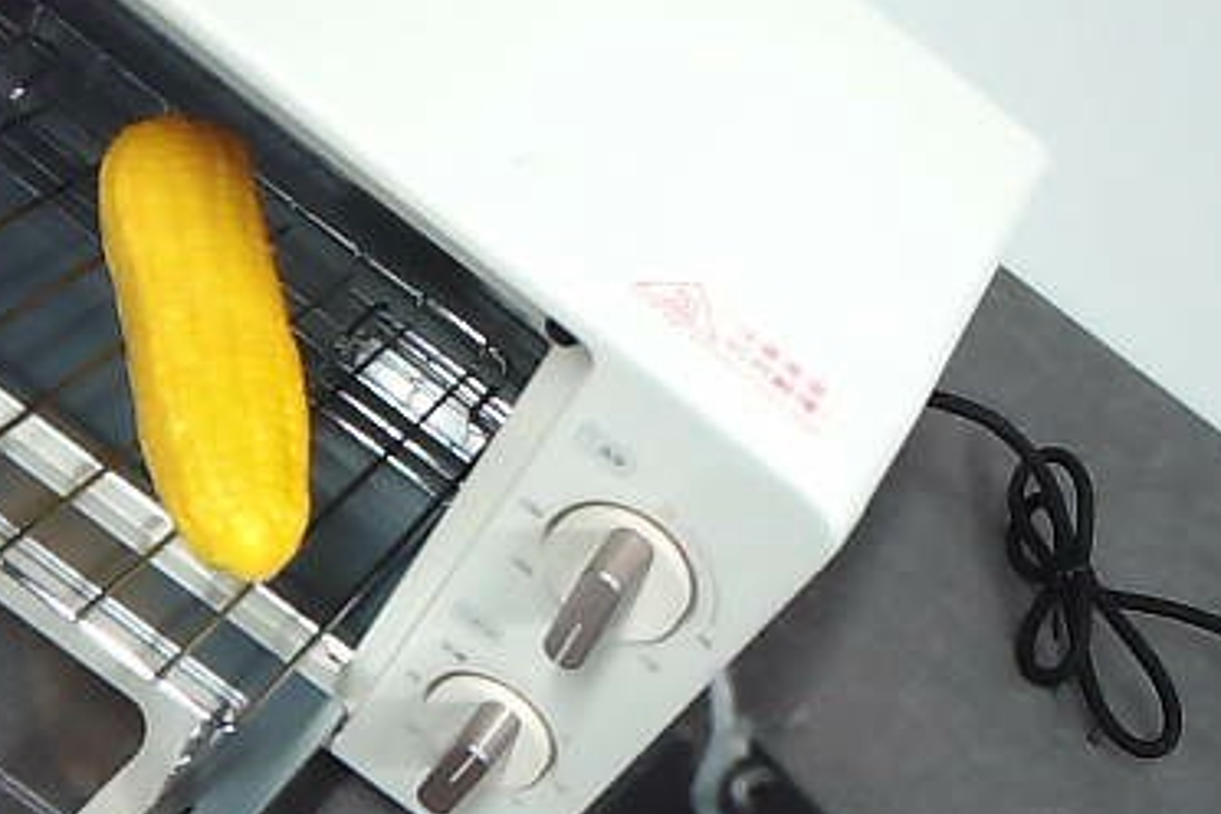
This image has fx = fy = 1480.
<question>Camera distance of the corn? (Unit: metres)</question>
<answer>0.36 m.</answer>
<question>Tell me if the corn would slide into a 0.086 m opening without touching the sides. Yes or no?</question>
<answer>Yes.</answer>
